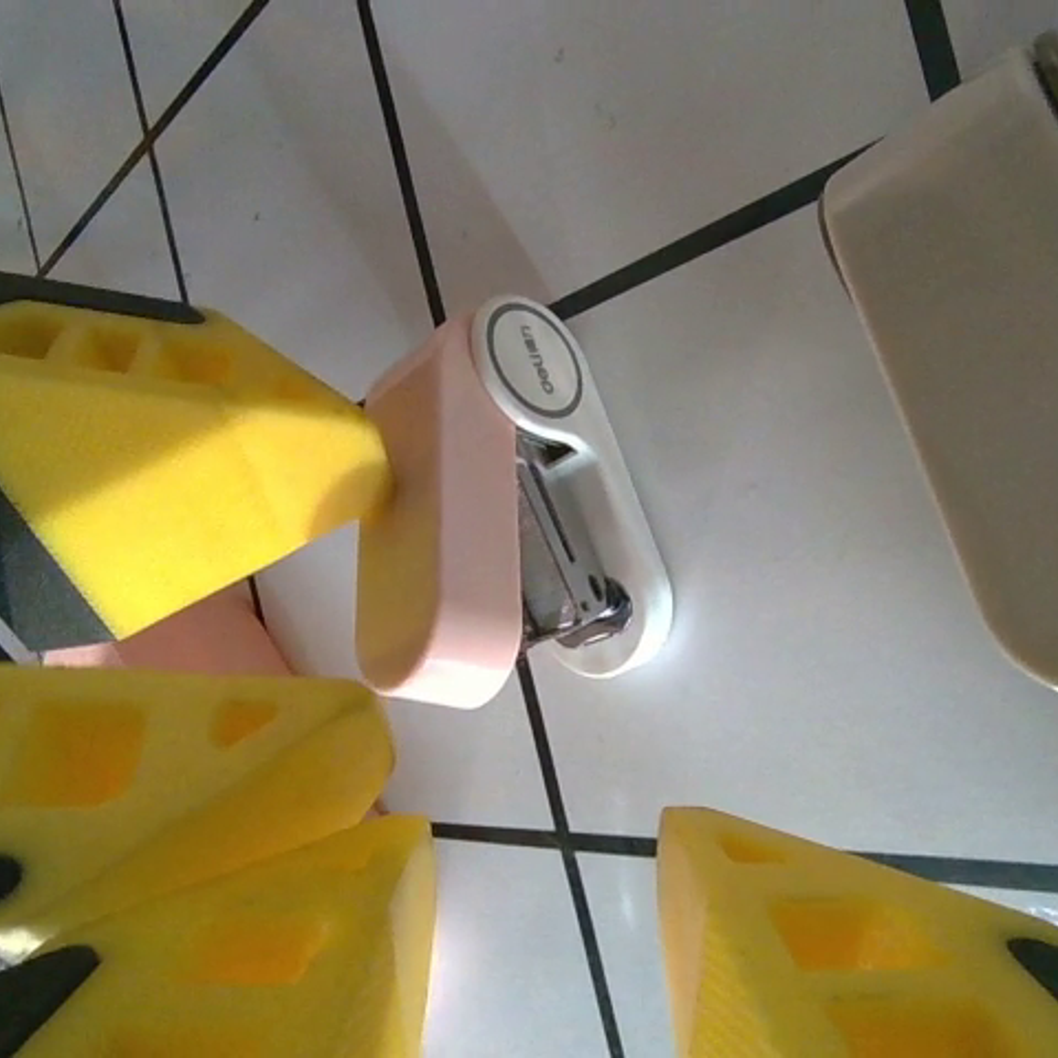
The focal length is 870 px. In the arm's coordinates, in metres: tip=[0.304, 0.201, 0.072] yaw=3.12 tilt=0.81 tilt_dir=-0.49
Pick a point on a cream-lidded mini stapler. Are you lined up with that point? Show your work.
Cream-lidded mini stapler: at (1050, 342)
Where the gripper would land, going straight down: (808, 713)
Gap right in the image ≈ 0.040 m
Gap up in the image ≈ 0.052 m
Image right, in the arm's axes = (cos(yaw), sin(yaw)) = (cos(3.12), sin(3.12)) = (-1.000, 0.022)
Image up, in the arm's axes = (-sin(yaw), cos(yaw)) = (-0.022, -1.000)
Move = gap right × image right + gap up × image up = 0.040 × (-1.000, 0.022) + 0.052 × (-0.022, -1.000) = (-0.041, -0.051) m
Goal = tip + move = (0.304, 0.201) + (-0.041, -0.051) = (0.263, 0.150) m
Distance to move = √((-0.041)² + (-0.051)²) = 0.065 m
Lined up (within 0.02 m)? 0.065 ≥ 0.02, so no
